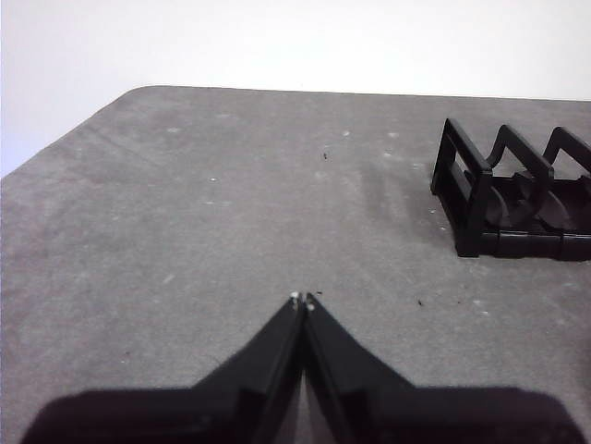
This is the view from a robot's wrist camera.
**Question:** At what distance from the camera does point (221,84) appear in millimetres?
**Answer:** 753 mm

**Question:** How far does the camera sit from the rack in millimetres?
**Answer:** 334 mm

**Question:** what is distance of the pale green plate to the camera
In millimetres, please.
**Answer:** The camera can't see the pale green plate from here.

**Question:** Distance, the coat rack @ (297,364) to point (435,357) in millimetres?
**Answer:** I can't see the coat rack here.

**Question:** I'm checking: point (182,295) further than 200 mm from the camera?
**Answer:** yep

